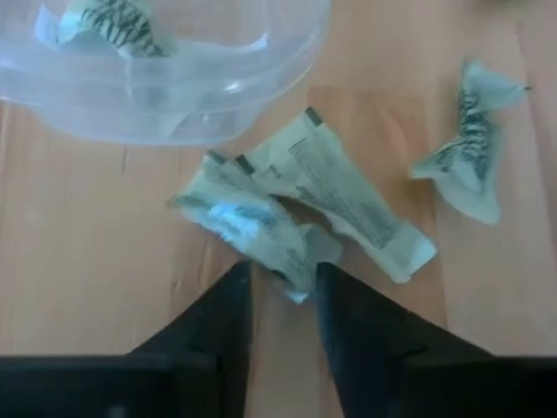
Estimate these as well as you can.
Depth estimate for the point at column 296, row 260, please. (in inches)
~4.4 inches
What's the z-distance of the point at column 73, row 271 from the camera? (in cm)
~10.4 centimetres
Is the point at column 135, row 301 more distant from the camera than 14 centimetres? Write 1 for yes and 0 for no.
0
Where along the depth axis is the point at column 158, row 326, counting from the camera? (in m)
~0.106 metres
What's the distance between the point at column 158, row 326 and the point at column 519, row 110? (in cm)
~14.9 centimetres
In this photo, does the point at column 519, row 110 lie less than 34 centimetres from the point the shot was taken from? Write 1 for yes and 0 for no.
1
